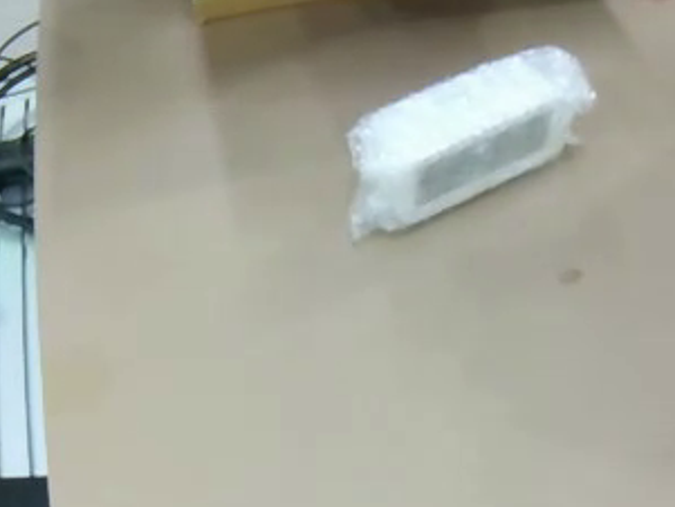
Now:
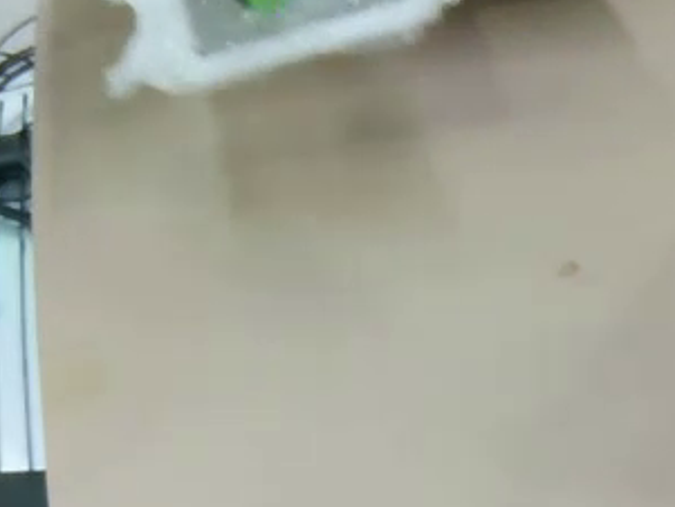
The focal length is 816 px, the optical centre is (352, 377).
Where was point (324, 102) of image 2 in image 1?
[326, 108]
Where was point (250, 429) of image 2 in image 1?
[252, 435]
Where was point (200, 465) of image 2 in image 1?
[202, 471]
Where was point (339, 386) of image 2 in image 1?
[342, 393]
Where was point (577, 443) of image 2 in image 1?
[579, 449]
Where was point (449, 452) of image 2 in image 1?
[451, 458]
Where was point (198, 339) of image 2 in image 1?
[200, 345]
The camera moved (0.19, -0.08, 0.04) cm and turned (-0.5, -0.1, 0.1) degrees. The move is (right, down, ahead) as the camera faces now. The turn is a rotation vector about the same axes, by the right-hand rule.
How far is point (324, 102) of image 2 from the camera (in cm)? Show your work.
In image 1: (326, 108)
Lens distortion: too large to triangulate
Depth by eye ≈ 60.3 cm
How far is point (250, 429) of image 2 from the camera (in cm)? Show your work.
In image 1: (252, 435)
Lens distortion: small
Without the rotation = (252, 435) rotated by (0.5, 0.1, -0.1) degrees = (254, 428)
Disparity in x = 254 − 250 = 4 px, too small to triangulate
Depth by eye ≈ 48.6 cm
